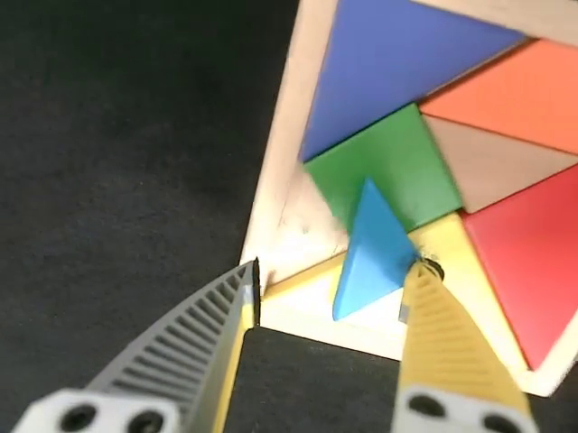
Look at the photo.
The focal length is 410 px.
Query: Checking: how far is the wooden tray at (x=275, y=207) from the small light-blue triangle at (x=369, y=247)?
Result: 3.0 centimeters
Query: How far away does the wooden tray at (x=275, y=207) sit from the point where this was shot?
Result: 12.4 centimeters
Query: Looking at this photo, what's the depth of the green square at (x=397, y=162)?
Result: 11.7 centimeters
Query: Between the small light-blue triangle at (x=369, y=247) and the surface at (x=133, y=355), which is at greater depth?
Result: The small light-blue triangle at (x=369, y=247)
